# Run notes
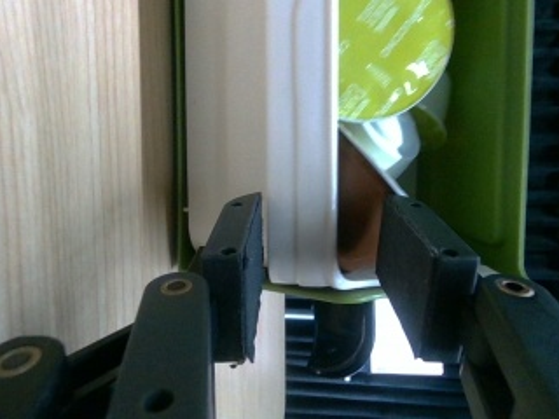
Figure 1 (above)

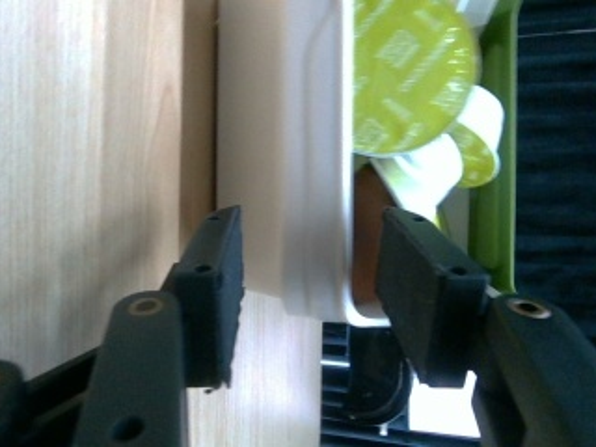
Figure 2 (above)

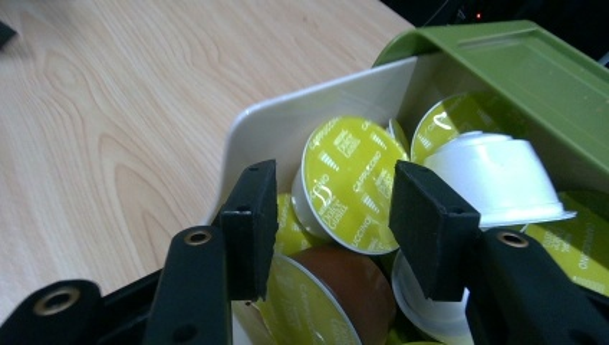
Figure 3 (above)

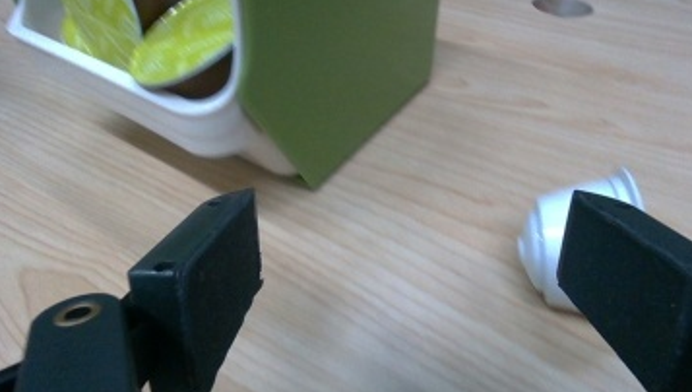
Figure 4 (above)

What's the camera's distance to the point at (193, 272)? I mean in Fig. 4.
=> Approximately 6.8 cm.
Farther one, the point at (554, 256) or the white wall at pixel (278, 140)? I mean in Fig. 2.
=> The farther one is the point at (554, 256).
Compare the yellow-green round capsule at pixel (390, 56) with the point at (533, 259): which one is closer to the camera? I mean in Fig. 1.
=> The yellow-green round capsule at pixel (390, 56) is closer to the camera.
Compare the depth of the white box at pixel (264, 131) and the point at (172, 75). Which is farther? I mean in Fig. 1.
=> The point at (172, 75) sits farther back.
